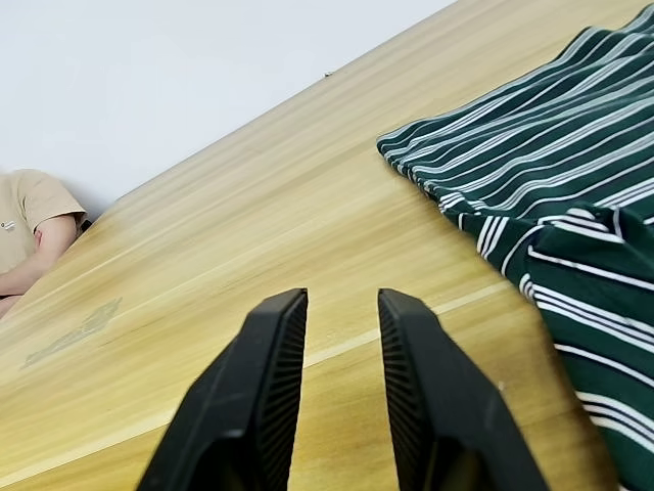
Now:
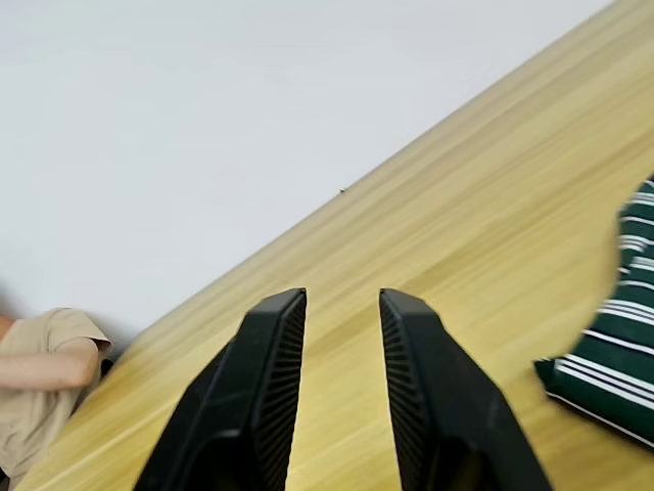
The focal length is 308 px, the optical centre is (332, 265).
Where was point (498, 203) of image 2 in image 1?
[450, 74]
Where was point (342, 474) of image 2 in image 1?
[285, 232]
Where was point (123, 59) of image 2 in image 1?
out of view
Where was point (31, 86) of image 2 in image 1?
out of view
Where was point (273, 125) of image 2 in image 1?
out of view
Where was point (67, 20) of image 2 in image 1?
out of view
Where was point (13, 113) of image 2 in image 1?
out of view
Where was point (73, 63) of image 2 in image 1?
out of view
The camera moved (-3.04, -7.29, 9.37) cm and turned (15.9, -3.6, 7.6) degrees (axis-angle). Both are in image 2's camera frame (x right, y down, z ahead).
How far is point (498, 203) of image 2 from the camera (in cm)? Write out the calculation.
Same point in image 1: (450, 74)
Lens distortion: small
Corrected for the turn = (450, 74) rotated by (-15.9, 3.6, -7.6) degrees = (438, 161)
Parallax in x = 438 - 498 = -60 px
Pixels from centre = 438 - 332 = 106 px
Depth = (focal length * move right - pixels from centre * move ahead) / parallax = (308 * (-3.04) - 106 * 9.37) / (-60) = (-936.32 - 993.22) / (-60) = -1929.54 / (-60) = 32.2 cm
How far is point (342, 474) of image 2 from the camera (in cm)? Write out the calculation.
Same point in image 1: (285, 232)
Lens distortion: small
Corrected for the turn = (285, 232) rotated by (-15.9, 3.6, -7.6) degrees = (306, 323)
Parallax in y = 323 - 474 = -151 px
Pixels from centre = 323 - 265 = 58 px
Depth = (focal length * move down - pixels from centre * move ahead) / parallax = (308 * (-7.29) - 58 * 9.37) / (-151) = (-2245.32 - 543.46) / (-151) = -2788.78 / (-151) = 18.5 cm
